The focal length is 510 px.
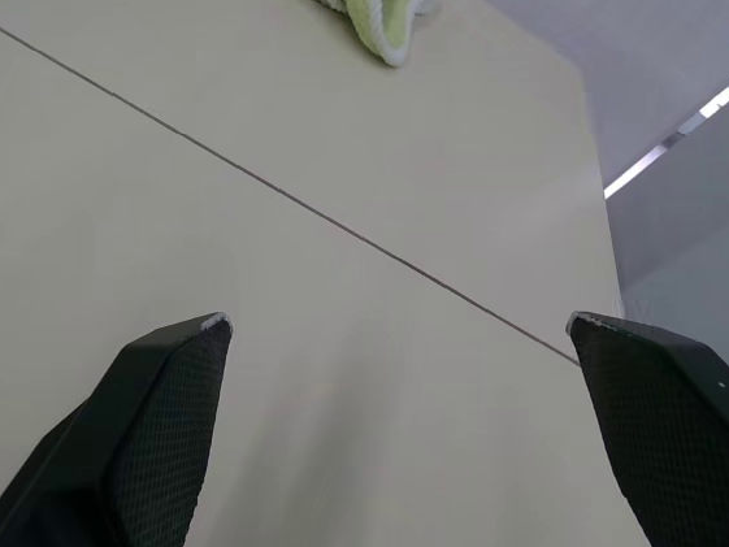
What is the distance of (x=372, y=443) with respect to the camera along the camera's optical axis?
0.18 m

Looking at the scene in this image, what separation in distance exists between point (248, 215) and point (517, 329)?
14.0cm

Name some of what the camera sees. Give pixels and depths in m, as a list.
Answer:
- green cloth [363, 1]: 0.314 m

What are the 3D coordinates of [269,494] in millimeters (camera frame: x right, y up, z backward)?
(-28, -65, -148)

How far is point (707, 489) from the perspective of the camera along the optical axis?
6.2 cm

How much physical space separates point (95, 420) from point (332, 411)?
0.12 m

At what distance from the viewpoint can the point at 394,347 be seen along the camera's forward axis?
207 mm

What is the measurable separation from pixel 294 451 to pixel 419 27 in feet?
1.18

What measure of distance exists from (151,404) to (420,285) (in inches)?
7.15

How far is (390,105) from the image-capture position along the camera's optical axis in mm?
318

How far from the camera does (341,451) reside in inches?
6.65

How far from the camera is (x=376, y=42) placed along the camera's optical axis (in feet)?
1.06

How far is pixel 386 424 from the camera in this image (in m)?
0.18

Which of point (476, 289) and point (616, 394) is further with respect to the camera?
point (476, 289)

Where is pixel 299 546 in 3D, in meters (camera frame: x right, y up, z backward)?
(-0.019, -0.078, -0.144)

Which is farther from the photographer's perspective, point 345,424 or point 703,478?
point 345,424

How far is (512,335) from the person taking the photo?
0.25m

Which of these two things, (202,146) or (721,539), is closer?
(721,539)
